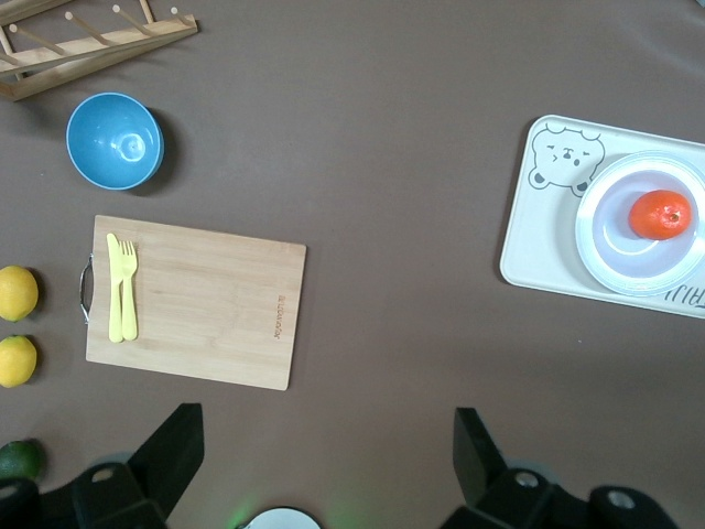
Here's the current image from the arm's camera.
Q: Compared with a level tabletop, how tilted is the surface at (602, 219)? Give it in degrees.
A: 1
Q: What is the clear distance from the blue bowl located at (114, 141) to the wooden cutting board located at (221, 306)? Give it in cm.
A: 5
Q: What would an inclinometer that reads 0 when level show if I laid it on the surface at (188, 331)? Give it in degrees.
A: 1
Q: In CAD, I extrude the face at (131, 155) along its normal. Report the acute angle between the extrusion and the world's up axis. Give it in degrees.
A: 4
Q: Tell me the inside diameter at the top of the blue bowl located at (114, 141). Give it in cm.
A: 12
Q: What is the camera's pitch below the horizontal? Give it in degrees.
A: 83
